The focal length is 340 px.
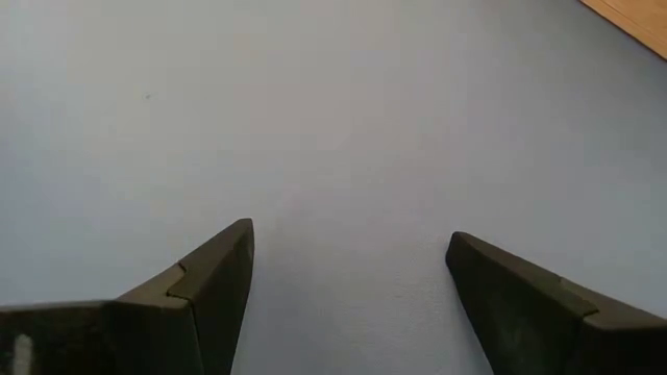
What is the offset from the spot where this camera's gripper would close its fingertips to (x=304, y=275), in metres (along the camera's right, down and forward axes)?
(-0.021, 0.010, 0.001)

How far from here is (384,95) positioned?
133 millimetres

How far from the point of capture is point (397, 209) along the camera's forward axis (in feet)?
0.377

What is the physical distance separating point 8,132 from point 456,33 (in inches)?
7.78

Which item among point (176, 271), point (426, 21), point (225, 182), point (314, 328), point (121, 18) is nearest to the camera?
point (176, 271)

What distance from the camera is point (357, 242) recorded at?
112 millimetres

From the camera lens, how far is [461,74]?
0.134 meters

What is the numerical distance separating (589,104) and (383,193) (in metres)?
0.083

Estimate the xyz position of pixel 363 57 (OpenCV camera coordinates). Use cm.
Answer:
(1.1, -5.5, 14.2)

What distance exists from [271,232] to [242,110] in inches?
2.13

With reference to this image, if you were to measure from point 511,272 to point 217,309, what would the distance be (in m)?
0.069

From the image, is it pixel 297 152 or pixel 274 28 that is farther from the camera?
pixel 274 28

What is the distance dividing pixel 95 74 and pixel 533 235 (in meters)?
0.196

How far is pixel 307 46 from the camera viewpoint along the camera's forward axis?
149 millimetres

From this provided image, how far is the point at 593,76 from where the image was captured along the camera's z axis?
5.03 inches

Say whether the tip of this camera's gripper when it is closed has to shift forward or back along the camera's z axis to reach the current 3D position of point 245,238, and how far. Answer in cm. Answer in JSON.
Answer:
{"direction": "back", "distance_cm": 2.1}

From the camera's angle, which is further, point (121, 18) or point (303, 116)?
point (121, 18)

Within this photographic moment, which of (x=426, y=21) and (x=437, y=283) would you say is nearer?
(x=437, y=283)

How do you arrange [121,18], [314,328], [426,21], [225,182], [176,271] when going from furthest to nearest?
[121,18]
[426,21]
[225,182]
[314,328]
[176,271]

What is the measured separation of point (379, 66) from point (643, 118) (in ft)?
0.317

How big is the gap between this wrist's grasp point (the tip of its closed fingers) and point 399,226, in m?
0.012

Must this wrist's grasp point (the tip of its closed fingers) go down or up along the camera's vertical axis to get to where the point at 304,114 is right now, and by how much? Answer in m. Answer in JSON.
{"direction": "up", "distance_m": 0.048}

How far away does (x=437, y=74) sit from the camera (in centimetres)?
13.5

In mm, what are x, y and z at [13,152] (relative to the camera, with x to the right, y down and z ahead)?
(-135, -15, 139)

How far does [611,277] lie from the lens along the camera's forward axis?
10.0 cm

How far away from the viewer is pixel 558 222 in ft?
0.354

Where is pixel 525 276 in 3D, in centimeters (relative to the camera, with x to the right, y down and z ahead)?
(4.4, 2.1, 7.8)
